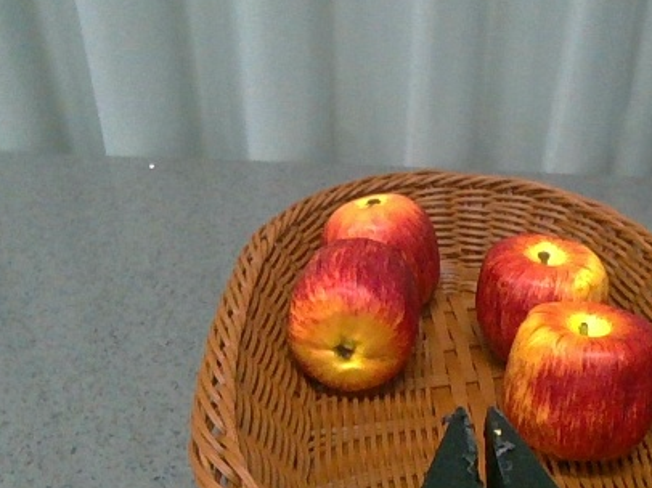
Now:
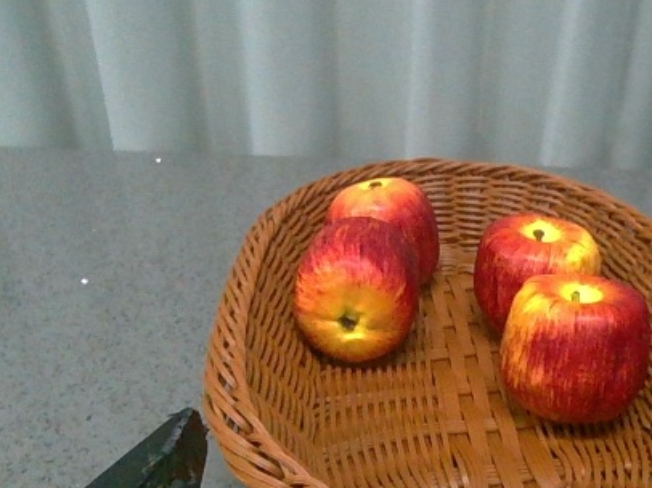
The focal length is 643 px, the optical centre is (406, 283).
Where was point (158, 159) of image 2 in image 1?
[151, 165]
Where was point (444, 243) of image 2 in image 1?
[444, 258]
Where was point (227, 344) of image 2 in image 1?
[215, 381]
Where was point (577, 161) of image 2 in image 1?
[581, 167]
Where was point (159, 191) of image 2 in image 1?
[152, 200]
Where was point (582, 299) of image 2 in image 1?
[590, 332]
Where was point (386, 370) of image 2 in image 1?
[384, 398]
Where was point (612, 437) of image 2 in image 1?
[621, 475]
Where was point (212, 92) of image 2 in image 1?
[207, 95]
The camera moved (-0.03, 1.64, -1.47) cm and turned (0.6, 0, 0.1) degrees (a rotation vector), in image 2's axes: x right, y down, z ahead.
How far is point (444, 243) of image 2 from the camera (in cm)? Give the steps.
Same point in image 1: (444, 258)
Lens distortion: small
Without the rotation = (444, 258) rotated by (-0.6, 0, -0.1) degrees = (444, 265)
Shift in y = 265 − 243 = 22 px
Pixels from centre = 265 − 283 = -18 px
Depth = (focal length × move down − pixels from centre × move ahead) / shift = (643 × 1.64 − (-18) × (-1.47)) / 22 = (1054.52 − 26.46) / 22 = 1028.06 / 22 = 46.7 cm
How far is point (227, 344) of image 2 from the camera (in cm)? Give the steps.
Same point in image 1: (215, 381)
Lens distortion: small
Without the rotation = (215, 381) rotated by (-0.6, 0, -0.1) degrees = (215, 388)
Shift in y = 388 − 344 = 44 px
Pixels from centre = 388 − 283 = 105 px
Depth = (focal length × move down − pixels from centre × move ahead) / shift = (643 × 1.64 − 105 × (-1.47)) / 44 = (1054.52 − (-154.35)) / 44 = 1208.87 / 44 = 27.5 cm
